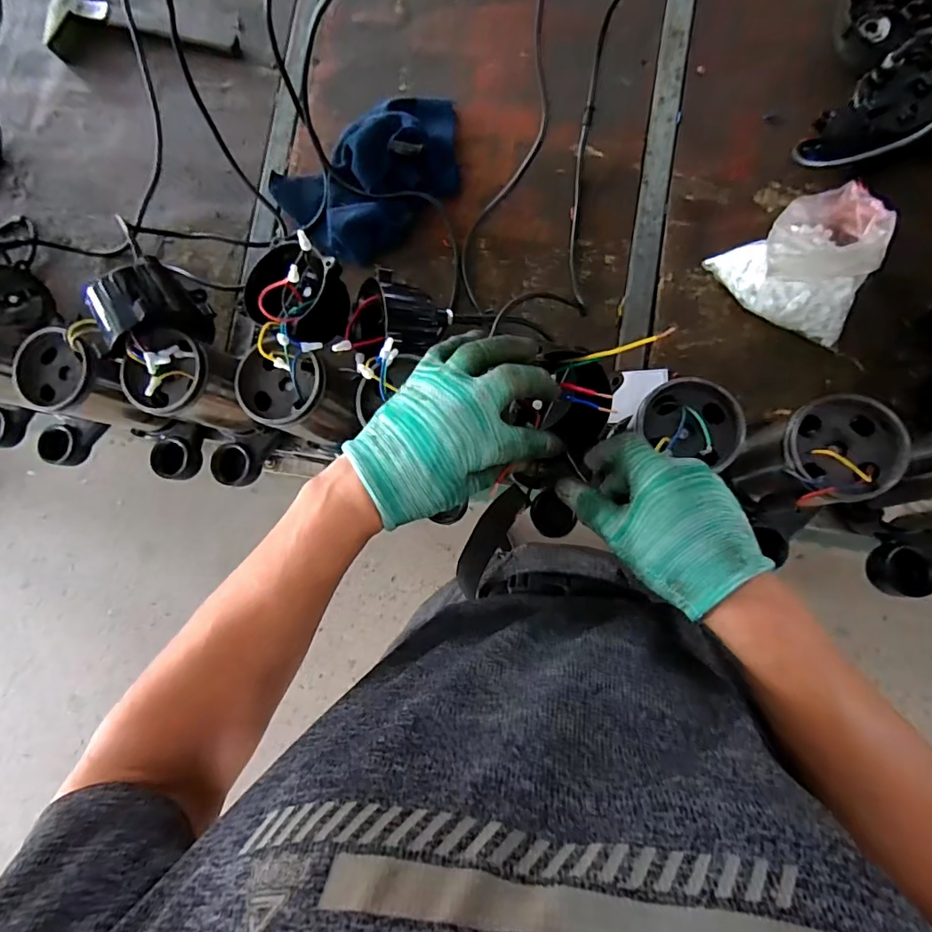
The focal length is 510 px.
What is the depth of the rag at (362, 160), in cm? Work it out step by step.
Edges: (295, 225), (456, 115)
Physical size: about 25.8 cm
Apparent size = sqrt((456 - 295)^2 + (225 - 115)^2) = 195 px
Depth = focal length * physical size / apparent size = 510 * 25.8 / 195 = 67.5 cm
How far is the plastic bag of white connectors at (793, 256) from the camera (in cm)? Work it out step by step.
Edges: (854, 181), (771, 324)
Physical size: about 18.3 cm
Apparent size = sqrt((854 - 771)^2 + (324 - 181)^2) = 165 px
Depth = focal length * physical size / apparent size = 510 * 18.3 / 165 = 56.6 cm
